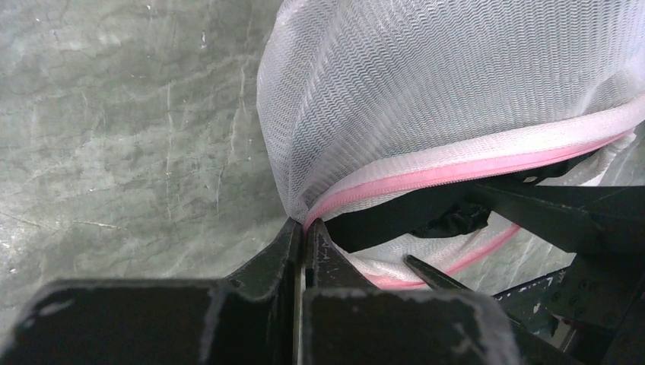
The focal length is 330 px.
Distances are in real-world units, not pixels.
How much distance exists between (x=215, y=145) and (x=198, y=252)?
0.06 m

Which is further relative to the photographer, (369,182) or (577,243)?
(577,243)

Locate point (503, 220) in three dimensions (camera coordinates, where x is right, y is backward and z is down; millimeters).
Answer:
(109, -195, 21)

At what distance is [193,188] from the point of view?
0.16m

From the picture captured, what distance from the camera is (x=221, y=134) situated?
0.16m

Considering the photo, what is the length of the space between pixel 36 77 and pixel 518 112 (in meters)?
0.19

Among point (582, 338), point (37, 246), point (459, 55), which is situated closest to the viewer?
point (459, 55)

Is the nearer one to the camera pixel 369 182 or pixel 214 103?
pixel 369 182

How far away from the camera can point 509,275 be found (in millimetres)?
297

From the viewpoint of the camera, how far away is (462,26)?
109mm

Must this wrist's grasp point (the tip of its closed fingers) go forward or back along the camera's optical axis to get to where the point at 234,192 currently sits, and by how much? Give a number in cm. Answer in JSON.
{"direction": "forward", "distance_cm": 2.1}

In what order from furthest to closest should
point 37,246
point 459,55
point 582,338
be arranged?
1. point 582,338
2. point 37,246
3. point 459,55

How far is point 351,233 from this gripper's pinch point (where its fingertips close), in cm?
2.5

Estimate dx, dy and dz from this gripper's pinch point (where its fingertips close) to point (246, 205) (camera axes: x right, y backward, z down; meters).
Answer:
(-0.034, -0.026, -0.006)

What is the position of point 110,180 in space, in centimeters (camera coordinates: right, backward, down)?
(-9.4, -14.5, -0.2)

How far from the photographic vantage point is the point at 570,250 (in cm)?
18.0

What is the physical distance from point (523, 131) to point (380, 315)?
0.12 meters

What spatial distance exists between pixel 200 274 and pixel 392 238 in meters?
0.10

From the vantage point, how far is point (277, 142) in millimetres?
135

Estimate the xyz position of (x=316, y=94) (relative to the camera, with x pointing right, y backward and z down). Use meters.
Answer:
(-0.002, -0.122, -0.033)

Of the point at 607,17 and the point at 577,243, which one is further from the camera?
the point at 577,243

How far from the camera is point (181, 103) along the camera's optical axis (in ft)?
0.48

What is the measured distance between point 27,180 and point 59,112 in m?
0.03

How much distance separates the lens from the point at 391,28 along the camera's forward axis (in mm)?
107

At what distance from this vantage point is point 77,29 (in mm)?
126

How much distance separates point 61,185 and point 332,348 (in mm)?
156

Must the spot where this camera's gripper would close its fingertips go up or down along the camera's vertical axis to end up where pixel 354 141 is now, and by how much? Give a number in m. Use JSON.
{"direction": "up", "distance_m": 0.034}
